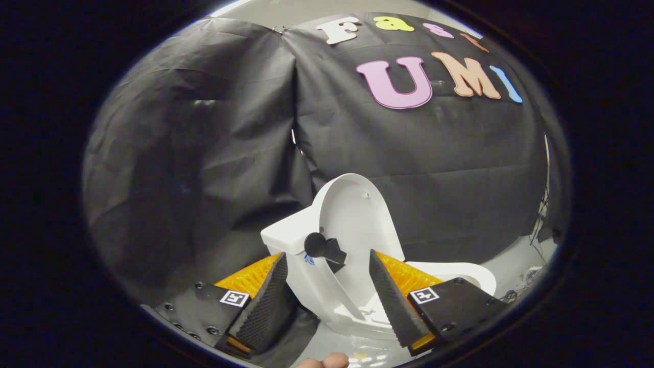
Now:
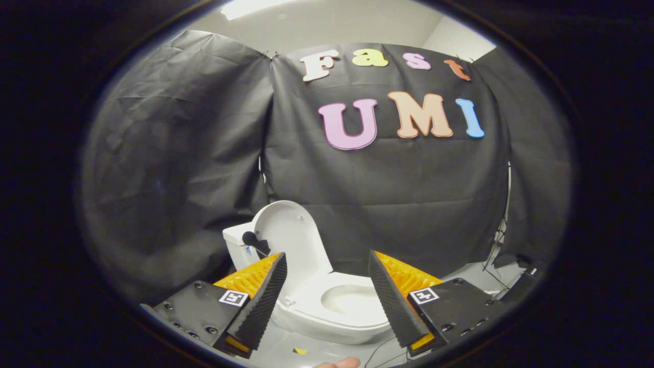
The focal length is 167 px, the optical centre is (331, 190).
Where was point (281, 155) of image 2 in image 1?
[319, 122]
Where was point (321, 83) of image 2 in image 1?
[350, 44]
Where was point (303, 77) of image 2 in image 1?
[327, 41]
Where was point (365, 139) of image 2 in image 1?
[421, 96]
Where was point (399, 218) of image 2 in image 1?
[468, 188]
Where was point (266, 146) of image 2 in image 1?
[298, 114]
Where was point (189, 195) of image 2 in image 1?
[206, 185]
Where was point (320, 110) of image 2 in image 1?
[358, 69]
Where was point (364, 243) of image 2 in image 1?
[429, 220]
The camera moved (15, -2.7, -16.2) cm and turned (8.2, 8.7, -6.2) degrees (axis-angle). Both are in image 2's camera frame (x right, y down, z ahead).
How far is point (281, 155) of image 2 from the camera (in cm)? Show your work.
Match in image 1: (319, 122)
Lens distortion: too large to triangulate
Depth by eye: about 86.8 cm
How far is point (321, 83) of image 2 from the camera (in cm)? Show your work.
Match in image 1: (350, 44)
Lens distortion: too large to triangulate
Depth by eye: about 78.7 cm
